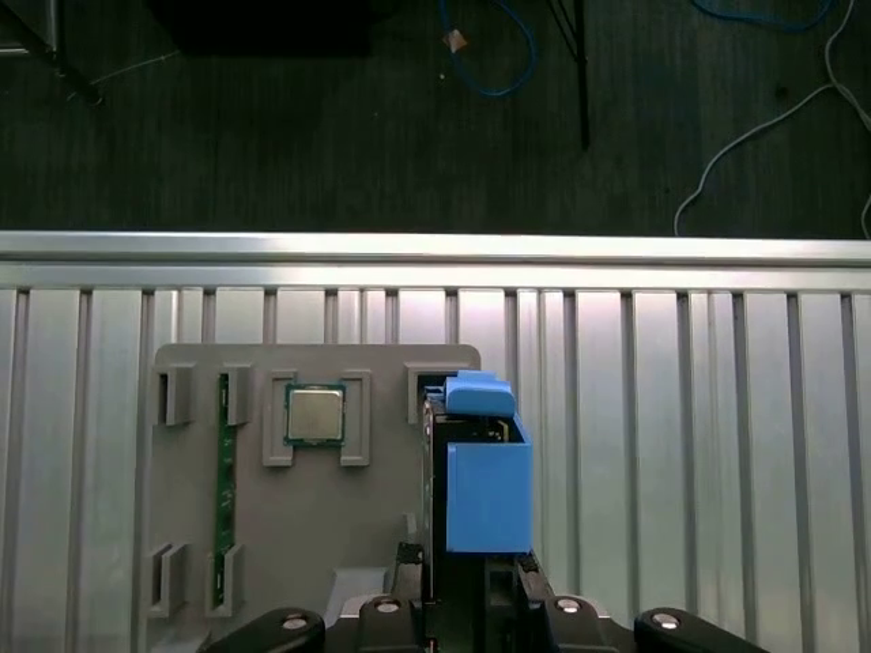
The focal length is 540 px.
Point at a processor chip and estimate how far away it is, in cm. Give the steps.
Pixel: (313, 407)
Opposite edges: (314, 446), (315, 386)
Apparent size = sqrt((315 - 314)^2 + (446 - 386)^2) = 60 px
Real size: about 3.7 cm
Distance from the camera = focal length * real size / apparent size = 540 * 3.7 / 60 = 33.3 cm
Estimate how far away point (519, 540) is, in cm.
12.3
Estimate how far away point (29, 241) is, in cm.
34.4
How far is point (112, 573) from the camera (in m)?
0.332
